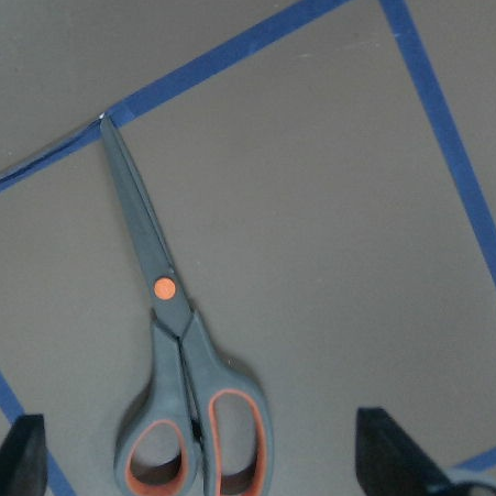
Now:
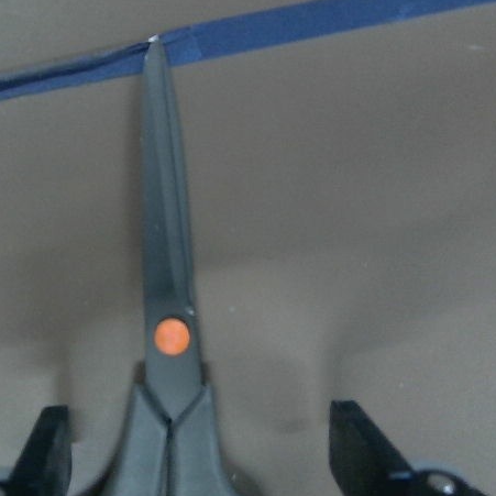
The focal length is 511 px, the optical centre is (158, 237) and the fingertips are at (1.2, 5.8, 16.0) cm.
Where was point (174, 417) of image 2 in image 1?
[180, 334]
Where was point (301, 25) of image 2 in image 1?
[190, 78]
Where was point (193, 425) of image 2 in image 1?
[192, 336]
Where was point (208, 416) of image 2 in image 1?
[199, 329]
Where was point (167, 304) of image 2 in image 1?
[156, 270]
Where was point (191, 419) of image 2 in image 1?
[190, 333]
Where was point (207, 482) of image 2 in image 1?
[209, 367]
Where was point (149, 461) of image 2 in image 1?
[171, 362]
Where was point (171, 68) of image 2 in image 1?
[117, 129]
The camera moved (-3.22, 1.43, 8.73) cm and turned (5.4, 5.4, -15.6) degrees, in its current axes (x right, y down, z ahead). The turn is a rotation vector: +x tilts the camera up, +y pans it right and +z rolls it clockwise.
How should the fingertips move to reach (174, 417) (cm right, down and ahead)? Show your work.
Match in image 1: (180, 334)
Lens distortion: small
Without the rotation = (180, 334) rotated by (-5.4, -5.4, 15.6) degrees = (98, 381)
Disparity in x = 98 - 174 = -76 px
Pixels from centre = 98 - 158 = -60 px
Depth = (focal length * move right - pixels from centre * move ahead) / disparity = (511 * (-3.22) - (-60) * 8.73) / (-76) = (-1645.42 - (-523.8)) / (-76) = -1121.62 / (-76) = 14.8 cm
Right of the camera = (x - centre x) * depth / focal length = (174 - 158) * 14.8 / 511 = 0.5 cm
Down from the camera = (y - centre y) * depth / focal length = (417 - 237) * 14.8 / 511 = 5.2 cm
From the fingertips = (right, down, depth) - fingertips = (0.5, 5.2, 14.8) - (1.2, 5.8, 16.0) = (-0.7, -0.6, -1.2) cm
Between the fingers? yes
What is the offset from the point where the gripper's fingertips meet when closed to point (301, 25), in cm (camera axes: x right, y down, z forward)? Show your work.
Match in image 1: (190, 78)
Lens distortion: small
Without the rotation = (190, 78) rotated by (-5.4, -5.4, 15.6) degrees = (176, 137)
Disparity in x = 176 - 301 = -125 px
Pixels from centre = 176 - 158 = 18 px
Depth = (focal length * move right - pixels from centre * move ahead) / disparity = (511 * (-3.22) - 18 * 8.73) / (-125) = (-1645.42 - 157.14) / (-125) = -1802.56 / (-125) = 14.4 cm
Right of the camera = (x - centre x) * depth / focal length = (301 - 158) * 14.4 / 511 = 4.0 cm
Down from the camera = (y - centre y) * depth / focal length = (25 - 237) * 14.4 / 511 = -6.0 cm
From the fingertips = (right, down, depth) - fingertips = (4.0, -6.0, 14.4) - (1.2, 5.8, 16.0) = (2.8, -11.8, -1.6) cm
Between the fingers? no
